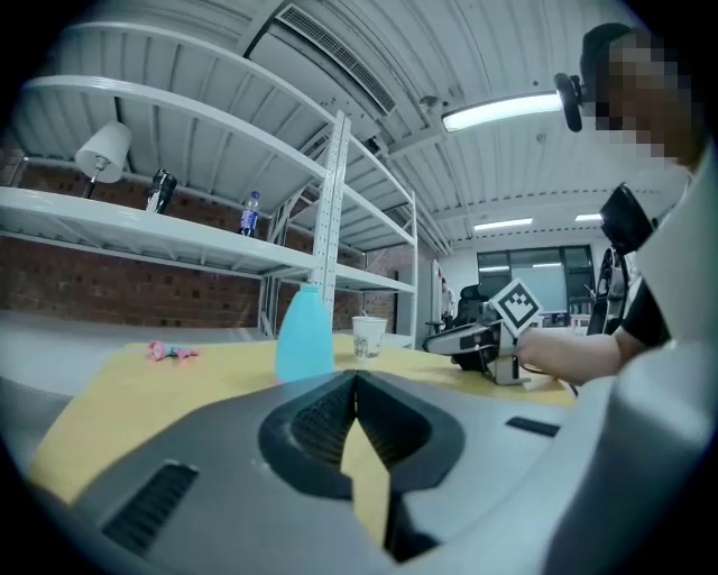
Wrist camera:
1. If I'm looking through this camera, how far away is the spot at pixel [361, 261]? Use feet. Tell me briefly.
The depth is 6.3 feet.
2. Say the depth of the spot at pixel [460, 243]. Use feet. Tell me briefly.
15.3 feet, roughly.
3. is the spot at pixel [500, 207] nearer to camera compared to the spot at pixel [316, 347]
no
